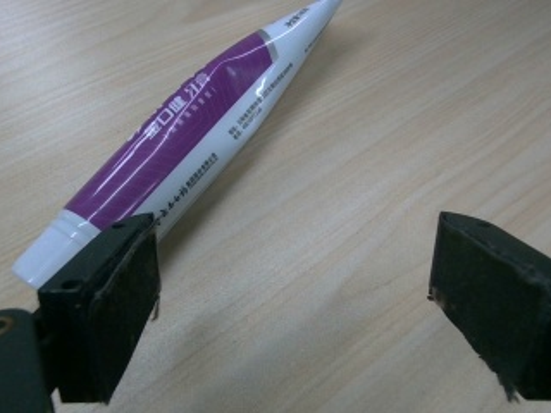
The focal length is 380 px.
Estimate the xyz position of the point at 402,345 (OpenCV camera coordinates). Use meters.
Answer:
(0.041, 0.045, 0.121)

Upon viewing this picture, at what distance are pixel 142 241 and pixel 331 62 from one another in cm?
15.5

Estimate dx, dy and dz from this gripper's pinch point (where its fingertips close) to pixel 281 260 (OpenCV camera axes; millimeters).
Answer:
(-5, 12, 22)

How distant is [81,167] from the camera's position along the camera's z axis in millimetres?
156

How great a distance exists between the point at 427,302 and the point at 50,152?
0.537 ft

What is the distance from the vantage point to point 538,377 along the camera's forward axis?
0.07 metres

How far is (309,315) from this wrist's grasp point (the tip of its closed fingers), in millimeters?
32

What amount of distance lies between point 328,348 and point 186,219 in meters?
0.07

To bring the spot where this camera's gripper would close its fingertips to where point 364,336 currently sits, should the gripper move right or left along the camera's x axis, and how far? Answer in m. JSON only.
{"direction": "right", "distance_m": 0.022}

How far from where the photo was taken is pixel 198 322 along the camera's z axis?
0.403 ft

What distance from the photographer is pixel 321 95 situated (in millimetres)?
185

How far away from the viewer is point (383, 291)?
131mm

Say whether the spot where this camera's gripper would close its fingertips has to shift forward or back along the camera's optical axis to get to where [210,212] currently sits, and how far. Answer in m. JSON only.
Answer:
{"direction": "forward", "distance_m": 0.032}

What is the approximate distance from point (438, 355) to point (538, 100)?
0.475ft

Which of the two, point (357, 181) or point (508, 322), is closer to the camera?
point (508, 322)

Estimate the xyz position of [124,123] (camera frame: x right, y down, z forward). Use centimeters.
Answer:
(-7.0, -3.9, 17.1)

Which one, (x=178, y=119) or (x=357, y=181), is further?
(x=357, y=181)

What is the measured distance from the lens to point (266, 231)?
142 millimetres

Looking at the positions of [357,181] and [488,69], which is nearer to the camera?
[357,181]

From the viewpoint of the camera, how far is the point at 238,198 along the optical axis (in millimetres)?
150

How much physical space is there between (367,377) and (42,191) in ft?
0.46

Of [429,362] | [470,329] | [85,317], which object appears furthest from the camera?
[429,362]

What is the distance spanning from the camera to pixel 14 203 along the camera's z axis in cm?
14.5

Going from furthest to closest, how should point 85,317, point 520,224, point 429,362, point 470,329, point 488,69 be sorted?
1. point 488,69
2. point 520,224
3. point 429,362
4. point 470,329
5. point 85,317

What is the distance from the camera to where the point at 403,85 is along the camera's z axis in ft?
0.63

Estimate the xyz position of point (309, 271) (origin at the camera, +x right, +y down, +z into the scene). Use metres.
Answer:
(0.012, 0.023, 0.134)

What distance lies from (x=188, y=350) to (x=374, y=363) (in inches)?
2.32
